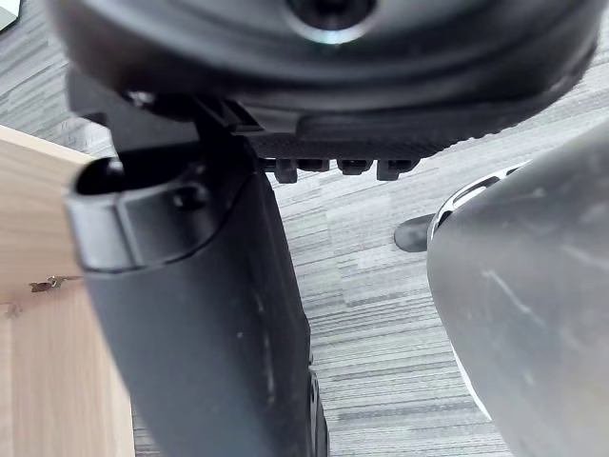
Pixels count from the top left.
Between the wood panel at pixel (x=39, y=286) and point (x=496, y=216), the more distant from the lens is the wood panel at pixel (x=39, y=286).
From the viewpoint of this photo, point (x=588, y=139) is 11.0 cm away.
Relative to the camera, point (x=61, y=133) sits at a depth of 94.5 cm.
